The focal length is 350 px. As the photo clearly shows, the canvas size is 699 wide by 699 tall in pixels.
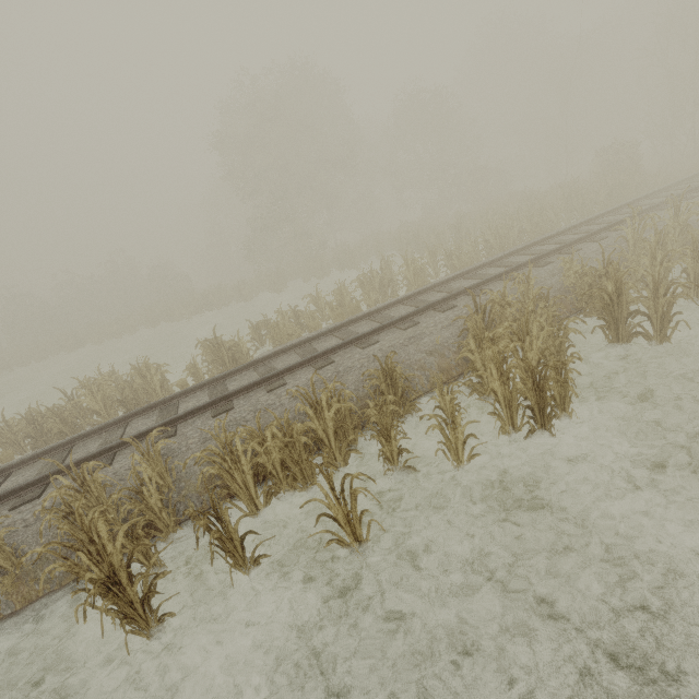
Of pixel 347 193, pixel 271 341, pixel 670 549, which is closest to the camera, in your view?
pixel 670 549

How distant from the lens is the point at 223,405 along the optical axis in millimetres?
7652

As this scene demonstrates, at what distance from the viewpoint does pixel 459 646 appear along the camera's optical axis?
3.42 m

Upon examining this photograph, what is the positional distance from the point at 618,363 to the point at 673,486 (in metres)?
3.15

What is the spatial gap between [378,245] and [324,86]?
1639 cm

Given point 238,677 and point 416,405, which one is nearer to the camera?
point 238,677

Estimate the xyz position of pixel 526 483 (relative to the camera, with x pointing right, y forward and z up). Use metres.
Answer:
(2.49, 4.90, -1.88)

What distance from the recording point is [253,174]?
85.0 feet

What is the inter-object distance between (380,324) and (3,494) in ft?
27.4

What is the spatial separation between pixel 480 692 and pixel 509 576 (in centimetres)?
113

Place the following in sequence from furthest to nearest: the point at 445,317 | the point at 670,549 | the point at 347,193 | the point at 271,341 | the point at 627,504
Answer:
1. the point at 347,193
2. the point at 271,341
3. the point at 445,317
4. the point at 627,504
5. the point at 670,549

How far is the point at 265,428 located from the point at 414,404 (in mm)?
2736

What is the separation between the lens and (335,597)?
4.22 metres

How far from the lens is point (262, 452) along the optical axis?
541 centimetres

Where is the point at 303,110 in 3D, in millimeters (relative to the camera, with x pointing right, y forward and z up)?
(-3789, 28531, 19481)

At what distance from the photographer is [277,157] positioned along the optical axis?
86.4 feet

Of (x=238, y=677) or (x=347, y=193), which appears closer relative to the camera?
(x=238, y=677)

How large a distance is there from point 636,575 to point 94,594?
5.51 m

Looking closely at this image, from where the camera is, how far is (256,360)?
9.43 m

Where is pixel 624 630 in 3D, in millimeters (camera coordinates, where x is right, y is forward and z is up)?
(2479, 3154, -2538)

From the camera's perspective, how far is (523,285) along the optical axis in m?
7.62

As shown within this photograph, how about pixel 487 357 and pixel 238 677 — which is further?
pixel 487 357
